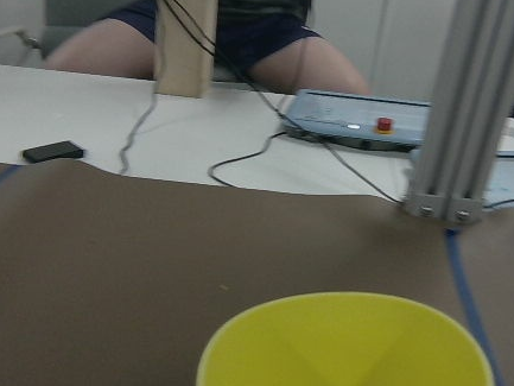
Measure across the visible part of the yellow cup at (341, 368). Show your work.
Actual size ≈ 7.1 cm
Edge pixels: (198, 368), (489, 368)
Size in the image = 489 - 198 = 291 px
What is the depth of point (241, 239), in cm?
44.7
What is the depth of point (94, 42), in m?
1.08
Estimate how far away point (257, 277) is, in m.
0.40
